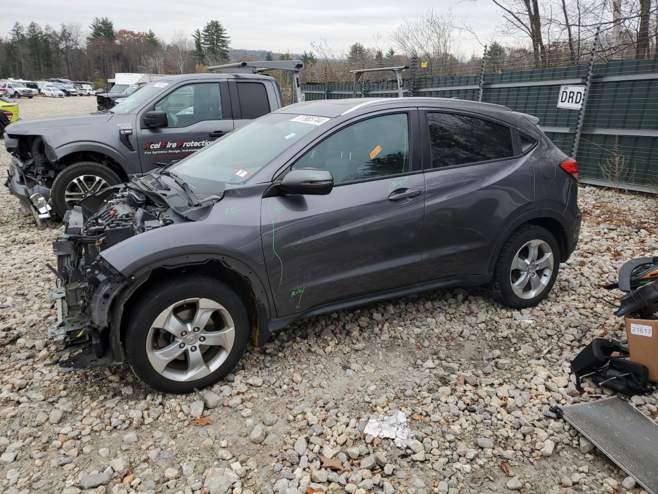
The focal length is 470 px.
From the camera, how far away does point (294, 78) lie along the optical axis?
9219 millimetres

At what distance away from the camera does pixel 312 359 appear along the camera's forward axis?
3508mm

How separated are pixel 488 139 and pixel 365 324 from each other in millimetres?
1862

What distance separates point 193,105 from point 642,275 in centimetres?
582

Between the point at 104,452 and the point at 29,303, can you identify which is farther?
the point at 29,303

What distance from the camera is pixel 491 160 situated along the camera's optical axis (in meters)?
3.91

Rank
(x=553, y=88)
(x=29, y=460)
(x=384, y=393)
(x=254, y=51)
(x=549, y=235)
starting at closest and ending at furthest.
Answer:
(x=29, y=460) < (x=384, y=393) < (x=549, y=235) < (x=553, y=88) < (x=254, y=51)

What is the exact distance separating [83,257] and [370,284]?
6.49 ft

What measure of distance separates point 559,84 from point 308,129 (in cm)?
847

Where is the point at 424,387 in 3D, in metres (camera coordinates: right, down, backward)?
(0.66, 0.97, -3.24)

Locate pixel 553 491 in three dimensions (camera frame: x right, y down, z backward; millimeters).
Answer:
(1170, 1269, -2445)

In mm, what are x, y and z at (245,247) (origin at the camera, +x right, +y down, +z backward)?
(-521, 5, -2951)

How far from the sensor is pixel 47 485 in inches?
93.9

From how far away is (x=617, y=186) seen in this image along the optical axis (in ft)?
28.6

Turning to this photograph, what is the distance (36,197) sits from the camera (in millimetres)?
5887

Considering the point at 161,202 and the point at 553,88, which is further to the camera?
the point at 553,88

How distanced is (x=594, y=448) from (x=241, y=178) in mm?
2725

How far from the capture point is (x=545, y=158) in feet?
13.4

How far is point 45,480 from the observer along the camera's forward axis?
7.93 feet

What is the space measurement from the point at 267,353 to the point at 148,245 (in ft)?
4.21

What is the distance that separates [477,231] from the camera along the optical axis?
3791mm

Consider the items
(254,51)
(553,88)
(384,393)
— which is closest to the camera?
(384,393)

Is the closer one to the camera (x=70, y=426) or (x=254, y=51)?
(x=70, y=426)
